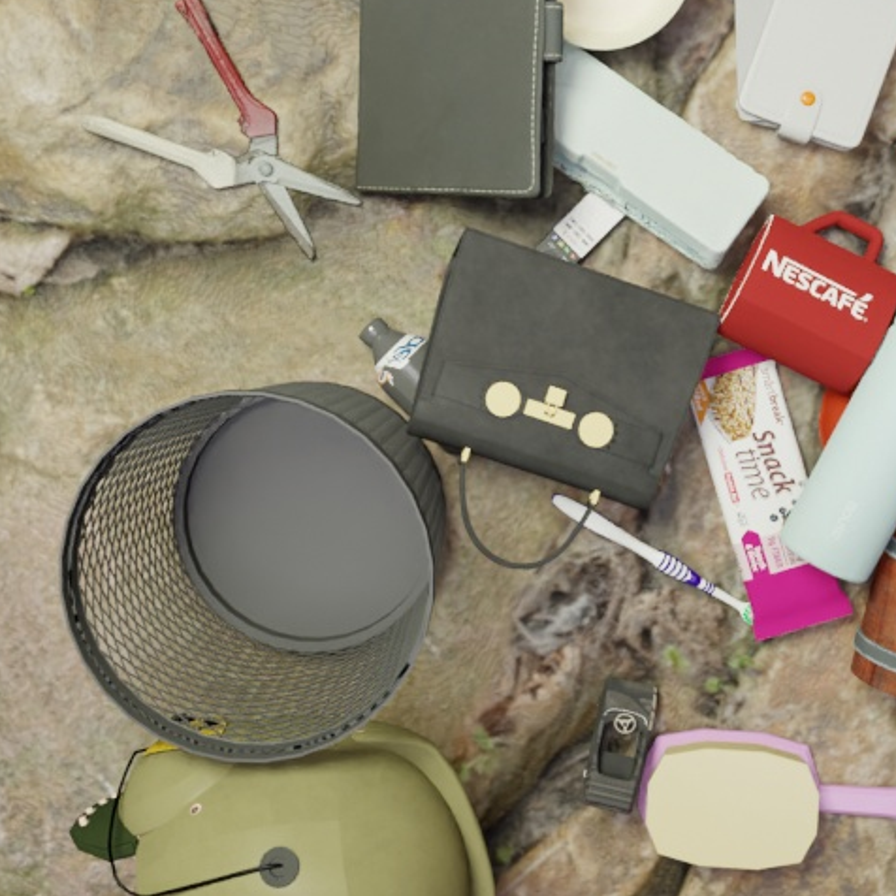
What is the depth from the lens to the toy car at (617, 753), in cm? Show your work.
Edges: (636, 680), (609, 809)
Actual span parallel to the image plane ≈ 9.1 cm
Span in the image = √((636 − 609)² + (809 − 680)²) = 132 px
Focal length ≈ 1730 px
Depth = focal length × actual span ÷ span in the image = 1730 × 9.1 ÷ 132 = 119.3 cm
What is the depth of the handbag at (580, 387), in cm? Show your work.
Edges: (425, 339), (682, 430)
Actual span parallel to the image plane ≈ 17.8 cm
Span in the image = √((682 − 425)² + (430 − 339)²) = 273 px
Depth = focal length × actual span ÷ span in the image = 1730 × 17.8 ÷ 273 = 112.8 cm
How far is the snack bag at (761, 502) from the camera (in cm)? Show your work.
Edges: (729, 353), (810, 628)
Actual span parallel to the image plane ≈ 19.7 cm
Span in the image = √((810 − 729)² + (628 − 353)²) = 287 px
Depth = focal length × actual span ÷ span in the image = 1730 × 19.7 ÷ 287 = 118.7 cm
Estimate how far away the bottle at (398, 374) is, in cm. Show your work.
Edges: (376, 318), (406, 419)
Actual span parallel to the image plane ≈ 7.2 cm
Span in the image = √((406 − 376)² + (419 − 318)²) = 105 px
Depth = focal length × actual span ÷ span in the image = 1730 × 7.2 ÷ 105 = 118.6 cm
